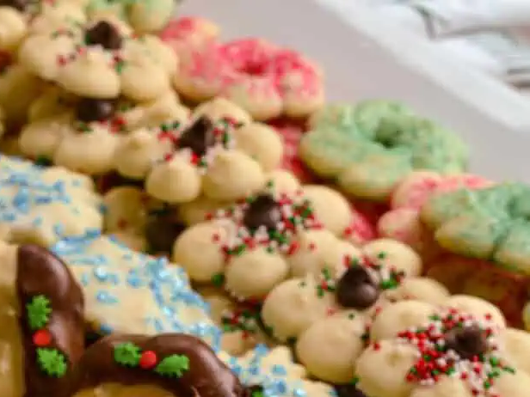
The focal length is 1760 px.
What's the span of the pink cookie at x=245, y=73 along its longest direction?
Roughly 4.9 cm.
